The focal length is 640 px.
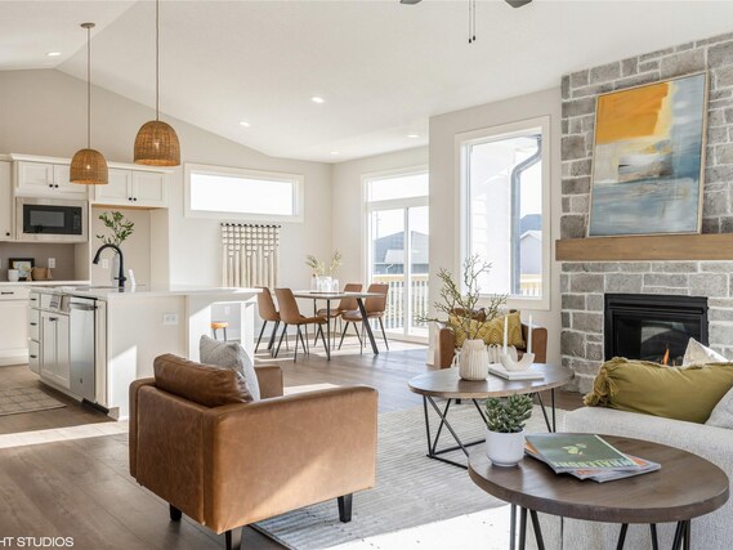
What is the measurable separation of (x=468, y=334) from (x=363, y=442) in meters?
1.12

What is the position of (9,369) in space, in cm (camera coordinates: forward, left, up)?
(710, 390, -103)

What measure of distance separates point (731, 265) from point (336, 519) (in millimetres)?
3503

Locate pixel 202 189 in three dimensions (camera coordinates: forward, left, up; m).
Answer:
(9.13, 2.32, 1.21)

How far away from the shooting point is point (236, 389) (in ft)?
8.03

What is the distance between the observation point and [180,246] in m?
8.80

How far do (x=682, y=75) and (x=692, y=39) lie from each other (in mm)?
266

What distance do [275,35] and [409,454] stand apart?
411 cm

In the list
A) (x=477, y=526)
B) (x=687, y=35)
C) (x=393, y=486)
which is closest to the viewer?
(x=477, y=526)

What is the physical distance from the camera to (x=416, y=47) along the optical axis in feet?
18.7

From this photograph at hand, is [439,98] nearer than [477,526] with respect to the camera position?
No

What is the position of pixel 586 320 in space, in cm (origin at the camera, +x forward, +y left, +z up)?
(557, -193, -40)

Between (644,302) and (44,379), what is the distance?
211 inches

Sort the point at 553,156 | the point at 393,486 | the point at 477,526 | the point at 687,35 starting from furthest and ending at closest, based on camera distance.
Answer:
the point at 553,156, the point at 687,35, the point at 393,486, the point at 477,526

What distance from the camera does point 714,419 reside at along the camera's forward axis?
1962mm

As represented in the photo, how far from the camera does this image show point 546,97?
6.02 meters

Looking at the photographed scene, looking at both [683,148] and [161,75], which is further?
[161,75]

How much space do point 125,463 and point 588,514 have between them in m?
3.06

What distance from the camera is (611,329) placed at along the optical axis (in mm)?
5390

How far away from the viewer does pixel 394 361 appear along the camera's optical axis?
7.44 m

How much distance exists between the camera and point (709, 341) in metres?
4.75

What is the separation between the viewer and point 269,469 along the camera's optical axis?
2.47 meters

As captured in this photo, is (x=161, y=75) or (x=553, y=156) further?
(x=161, y=75)
